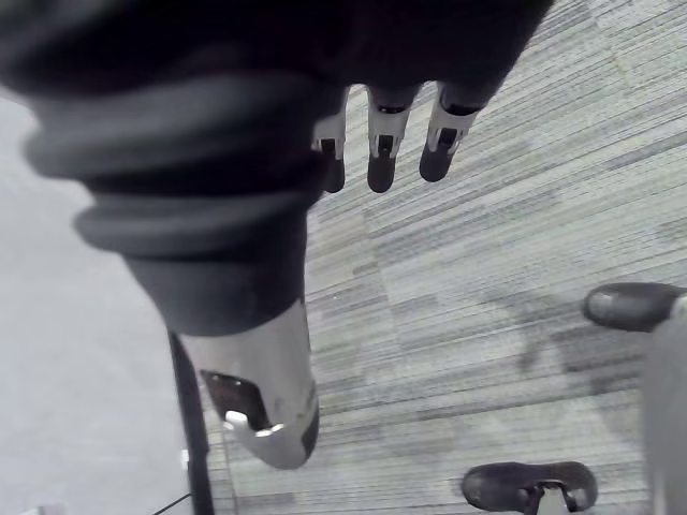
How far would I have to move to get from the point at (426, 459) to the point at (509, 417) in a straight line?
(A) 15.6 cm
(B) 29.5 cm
(A) 15.6 cm
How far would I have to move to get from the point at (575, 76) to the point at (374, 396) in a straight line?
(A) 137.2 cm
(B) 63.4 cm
(B) 63.4 cm
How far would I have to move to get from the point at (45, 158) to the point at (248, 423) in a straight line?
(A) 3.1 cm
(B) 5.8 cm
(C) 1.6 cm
(B) 5.8 cm
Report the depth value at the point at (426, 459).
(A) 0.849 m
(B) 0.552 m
(B) 0.552 m
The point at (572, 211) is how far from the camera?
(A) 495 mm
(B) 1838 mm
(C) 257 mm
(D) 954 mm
(A) 495 mm
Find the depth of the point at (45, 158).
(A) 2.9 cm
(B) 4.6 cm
(B) 4.6 cm
